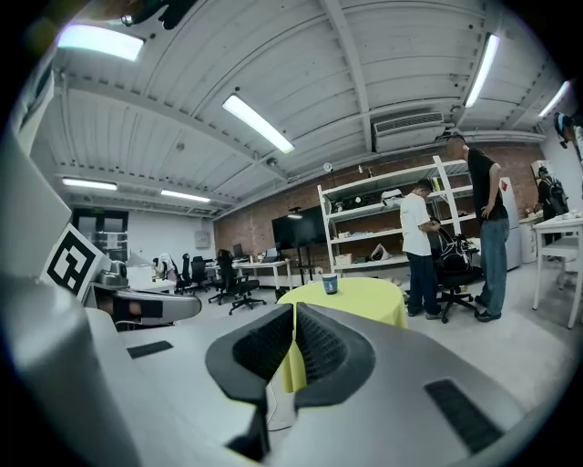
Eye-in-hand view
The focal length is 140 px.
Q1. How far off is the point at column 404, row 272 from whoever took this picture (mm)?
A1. ~2207 millimeters

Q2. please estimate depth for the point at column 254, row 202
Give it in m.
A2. ~4.336 meters

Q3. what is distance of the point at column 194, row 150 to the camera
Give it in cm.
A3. ~210.8 centimeters

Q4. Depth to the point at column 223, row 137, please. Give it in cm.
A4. ~198.0 centimeters

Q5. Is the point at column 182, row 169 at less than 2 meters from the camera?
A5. No

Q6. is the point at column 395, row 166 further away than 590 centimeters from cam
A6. No

